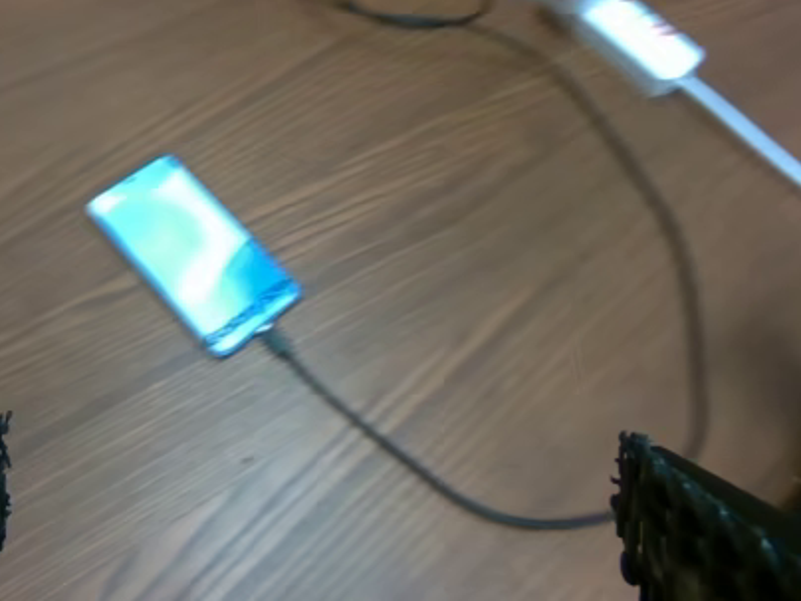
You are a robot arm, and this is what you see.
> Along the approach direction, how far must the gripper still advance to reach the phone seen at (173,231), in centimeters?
35.0 cm.
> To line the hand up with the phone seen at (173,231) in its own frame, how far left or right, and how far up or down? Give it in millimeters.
Left: 105 mm, down: 123 mm.
